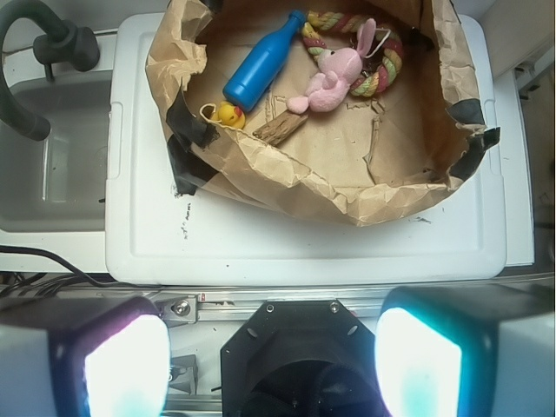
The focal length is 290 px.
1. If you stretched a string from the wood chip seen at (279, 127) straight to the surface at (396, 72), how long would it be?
Roughly 4.9 inches
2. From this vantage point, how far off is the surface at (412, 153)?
Roughly 11.3 inches
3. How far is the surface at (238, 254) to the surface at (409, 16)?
Roughly 10.4 inches
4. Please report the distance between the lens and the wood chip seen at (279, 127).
Roughly 10.7 inches
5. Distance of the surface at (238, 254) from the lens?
Roughly 11.2 inches
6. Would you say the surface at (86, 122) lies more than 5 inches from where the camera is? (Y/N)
Y
